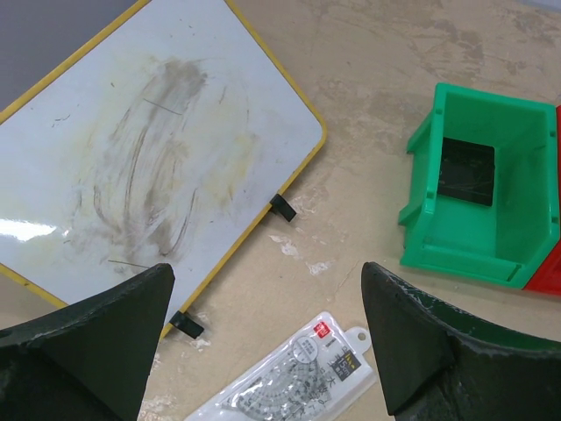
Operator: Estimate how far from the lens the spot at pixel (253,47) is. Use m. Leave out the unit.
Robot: 0.333
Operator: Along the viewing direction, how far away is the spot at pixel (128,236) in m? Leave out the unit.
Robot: 0.294
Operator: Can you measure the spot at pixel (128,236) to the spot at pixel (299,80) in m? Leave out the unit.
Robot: 0.281
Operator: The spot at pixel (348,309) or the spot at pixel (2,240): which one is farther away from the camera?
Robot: spot at pixel (348,309)
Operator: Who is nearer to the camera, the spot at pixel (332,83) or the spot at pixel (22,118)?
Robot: spot at pixel (22,118)
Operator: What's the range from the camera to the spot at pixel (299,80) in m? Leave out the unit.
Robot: 0.434
